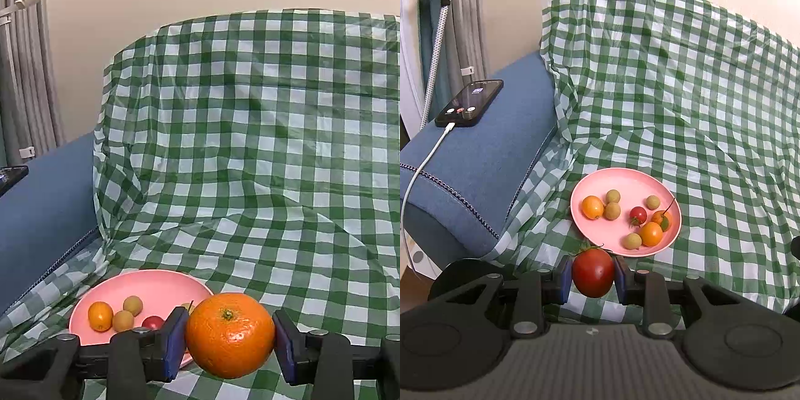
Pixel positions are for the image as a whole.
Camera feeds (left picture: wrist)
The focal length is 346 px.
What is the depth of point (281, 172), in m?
0.69
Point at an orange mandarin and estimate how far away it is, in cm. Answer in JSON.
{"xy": [230, 334], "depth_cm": 11.6}
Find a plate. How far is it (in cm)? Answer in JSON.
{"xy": [161, 284], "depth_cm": 49.2}
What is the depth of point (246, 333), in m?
0.12
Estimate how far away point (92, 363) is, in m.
0.09
